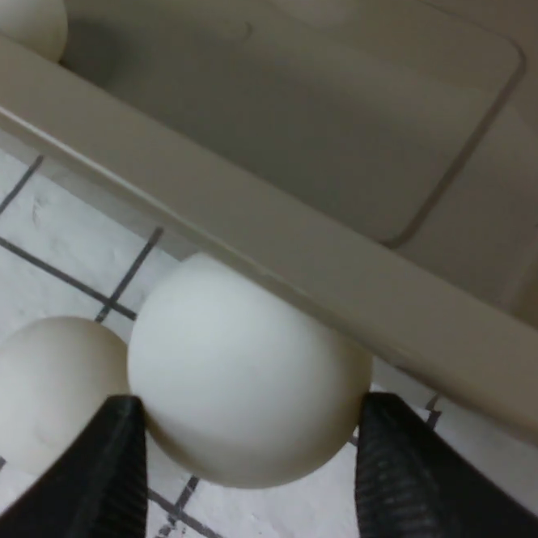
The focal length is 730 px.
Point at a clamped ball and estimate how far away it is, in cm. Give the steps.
Position in the image: (252, 368)
Opposite edges: (134, 324), (341, 448)
Size in pixels = √((341 − 134)² + (448 − 324)²) = 241 px
Actual size ≈ 3.8 cm
Distance from the camera = focal length × actual size ÷ size in pixels = 730 × 3.8 ÷ 241 = 11.5 cm
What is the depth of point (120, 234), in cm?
22.7
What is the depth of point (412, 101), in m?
0.244
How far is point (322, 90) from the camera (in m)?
0.247
